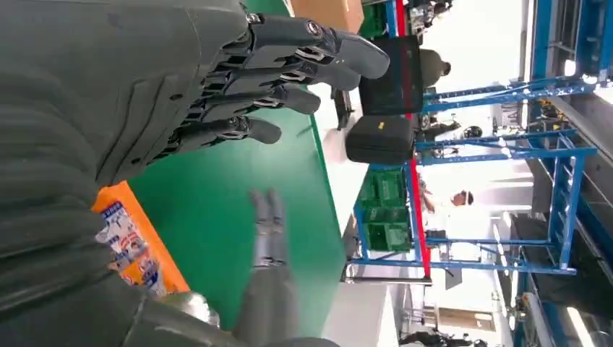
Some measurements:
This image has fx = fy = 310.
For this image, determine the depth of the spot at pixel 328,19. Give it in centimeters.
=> 74.5cm.
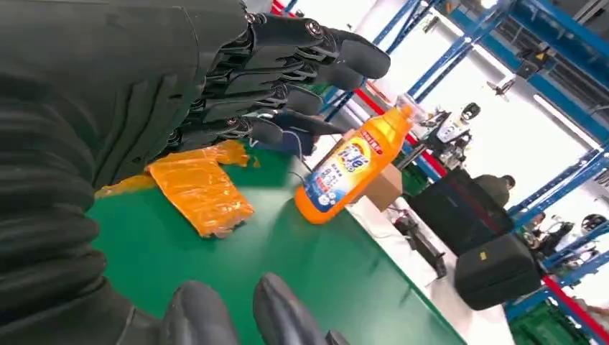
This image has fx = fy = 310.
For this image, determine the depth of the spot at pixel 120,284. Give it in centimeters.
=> 28.3cm.
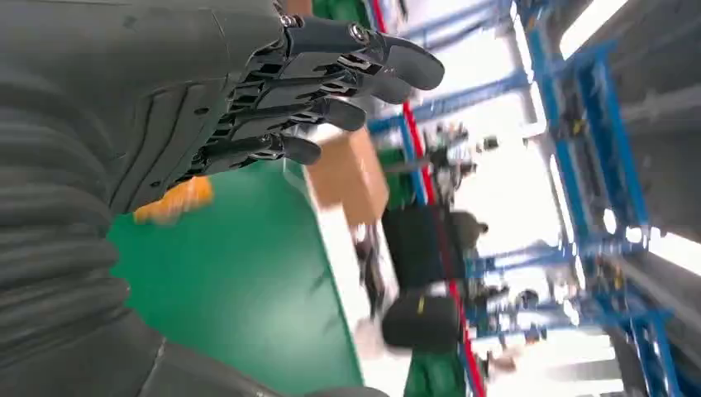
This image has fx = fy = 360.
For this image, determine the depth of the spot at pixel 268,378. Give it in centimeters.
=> 50.5cm.
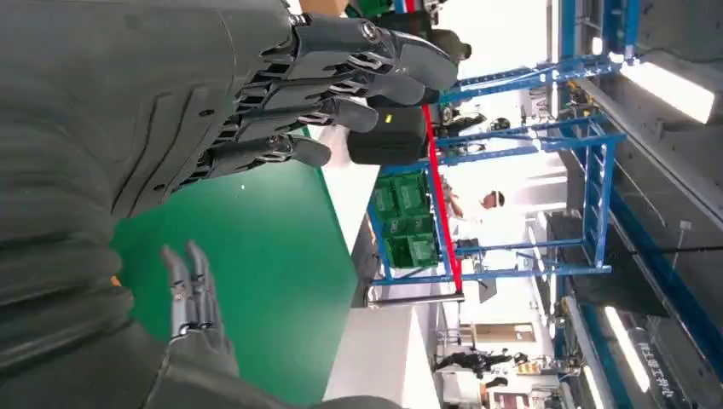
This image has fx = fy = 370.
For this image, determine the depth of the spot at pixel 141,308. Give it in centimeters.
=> 37.1cm.
